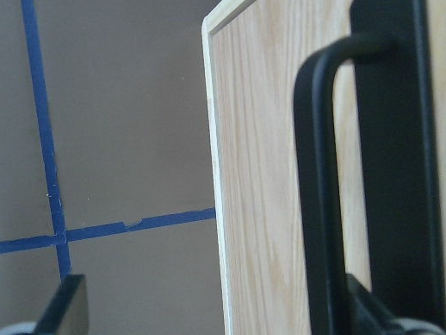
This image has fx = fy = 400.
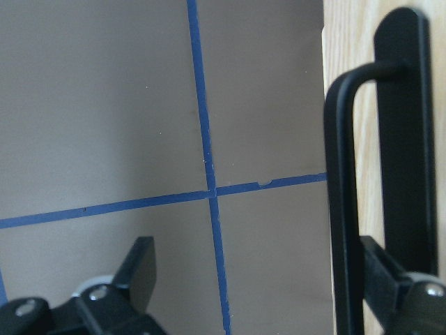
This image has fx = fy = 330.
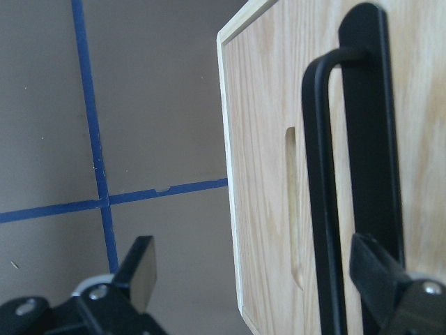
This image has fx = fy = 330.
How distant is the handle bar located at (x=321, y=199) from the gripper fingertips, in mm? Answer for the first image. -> 58 millimetres
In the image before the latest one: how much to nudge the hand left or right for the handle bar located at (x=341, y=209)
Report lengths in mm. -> Right by 35 millimetres
